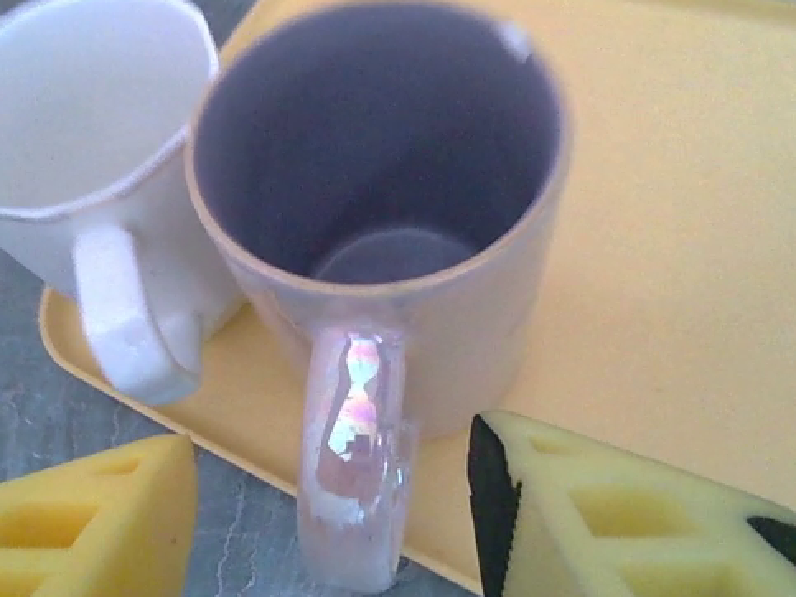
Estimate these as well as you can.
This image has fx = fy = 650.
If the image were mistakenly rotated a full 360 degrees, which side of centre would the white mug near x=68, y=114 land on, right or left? Left
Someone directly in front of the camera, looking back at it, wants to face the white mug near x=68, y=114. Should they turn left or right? Right
